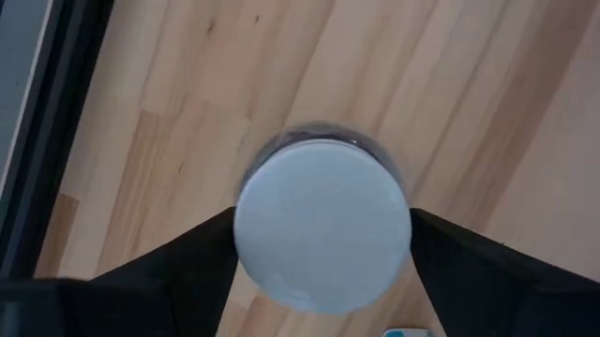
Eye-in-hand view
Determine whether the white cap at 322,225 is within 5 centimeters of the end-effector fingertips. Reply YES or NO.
YES
